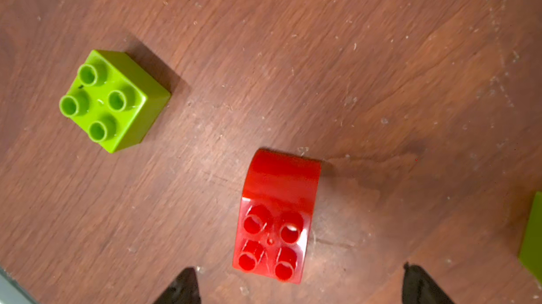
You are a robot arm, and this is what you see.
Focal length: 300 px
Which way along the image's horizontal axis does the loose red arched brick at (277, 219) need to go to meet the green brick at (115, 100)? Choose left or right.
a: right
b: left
b
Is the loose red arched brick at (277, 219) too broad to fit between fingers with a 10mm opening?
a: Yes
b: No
a
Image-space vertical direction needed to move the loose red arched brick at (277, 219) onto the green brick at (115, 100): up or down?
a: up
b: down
a
